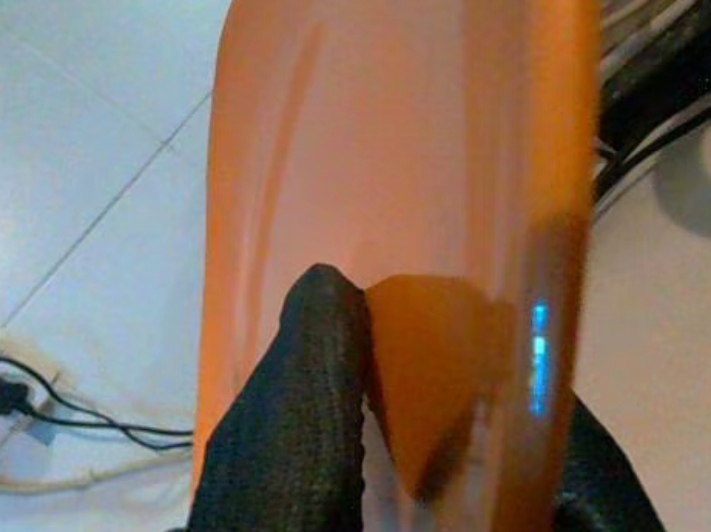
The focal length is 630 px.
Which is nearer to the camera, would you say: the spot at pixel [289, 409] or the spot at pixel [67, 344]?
the spot at pixel [289, 409]
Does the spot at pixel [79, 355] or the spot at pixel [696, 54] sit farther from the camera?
the spot at pixel [79, 355]
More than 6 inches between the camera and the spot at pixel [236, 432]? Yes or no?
no
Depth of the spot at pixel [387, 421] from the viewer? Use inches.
3.6 inches
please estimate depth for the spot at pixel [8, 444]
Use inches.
24.8 inches
